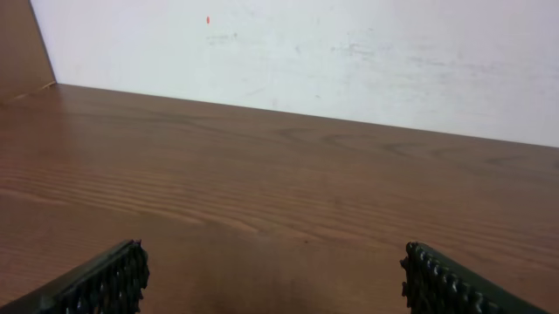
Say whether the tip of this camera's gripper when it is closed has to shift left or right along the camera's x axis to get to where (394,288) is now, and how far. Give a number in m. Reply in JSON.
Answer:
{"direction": "right", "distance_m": 0.110}

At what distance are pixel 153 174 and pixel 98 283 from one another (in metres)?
0.334

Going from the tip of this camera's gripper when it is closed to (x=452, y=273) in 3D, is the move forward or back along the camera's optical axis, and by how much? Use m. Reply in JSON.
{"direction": "back", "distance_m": 0.019}

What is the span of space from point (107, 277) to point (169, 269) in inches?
8.23

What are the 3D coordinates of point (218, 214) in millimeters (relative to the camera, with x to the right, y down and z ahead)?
(-74, 66, 333)

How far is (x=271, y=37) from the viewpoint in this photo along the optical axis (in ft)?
1.759

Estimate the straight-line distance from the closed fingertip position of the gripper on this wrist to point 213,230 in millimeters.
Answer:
232

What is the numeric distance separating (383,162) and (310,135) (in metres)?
0.137

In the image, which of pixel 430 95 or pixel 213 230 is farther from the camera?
pixel 430 95

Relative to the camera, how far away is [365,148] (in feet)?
1.665

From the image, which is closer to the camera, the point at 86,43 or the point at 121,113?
the point at 121,113

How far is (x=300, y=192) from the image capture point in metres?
0.383

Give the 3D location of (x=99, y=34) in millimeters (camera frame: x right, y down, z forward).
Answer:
(-364, -246, 561)

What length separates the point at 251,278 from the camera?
0.266m

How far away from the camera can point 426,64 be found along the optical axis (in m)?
0.540

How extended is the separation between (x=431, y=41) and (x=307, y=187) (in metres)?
0.374

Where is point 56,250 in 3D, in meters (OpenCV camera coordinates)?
(-0.215, 0.089, 0.269)

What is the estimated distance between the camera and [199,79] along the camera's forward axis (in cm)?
59.0

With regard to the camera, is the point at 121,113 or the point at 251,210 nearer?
the point at 251,210

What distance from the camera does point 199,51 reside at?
1.842 ft

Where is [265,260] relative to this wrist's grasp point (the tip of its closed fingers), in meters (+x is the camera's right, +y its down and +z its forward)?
(-0.016, 0.069, 0.190)

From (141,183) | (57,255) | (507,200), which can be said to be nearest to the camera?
(57,255)

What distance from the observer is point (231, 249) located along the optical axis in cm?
29.2

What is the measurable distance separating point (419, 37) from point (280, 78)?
0.881ft

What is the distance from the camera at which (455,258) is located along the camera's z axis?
31.3 centimetres

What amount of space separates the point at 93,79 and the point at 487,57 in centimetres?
80.0

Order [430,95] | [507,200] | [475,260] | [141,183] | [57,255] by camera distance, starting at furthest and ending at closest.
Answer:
[430,95] > [507,200] > [141,183] > [475,260] > [57,255]
